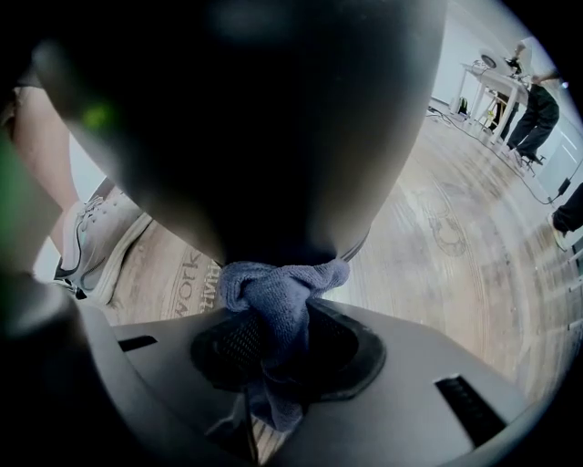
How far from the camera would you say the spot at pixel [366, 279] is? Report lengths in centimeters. About 11.3 centimeters
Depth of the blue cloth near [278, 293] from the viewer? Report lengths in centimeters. About 7.7 centimeters
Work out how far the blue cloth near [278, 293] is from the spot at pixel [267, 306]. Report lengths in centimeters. About 1.0 centimeters
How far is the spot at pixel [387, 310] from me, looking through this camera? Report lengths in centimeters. About 9.5 centimeters
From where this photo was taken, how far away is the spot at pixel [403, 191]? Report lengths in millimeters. About 161 millimeters
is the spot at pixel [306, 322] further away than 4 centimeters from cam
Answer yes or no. Yes
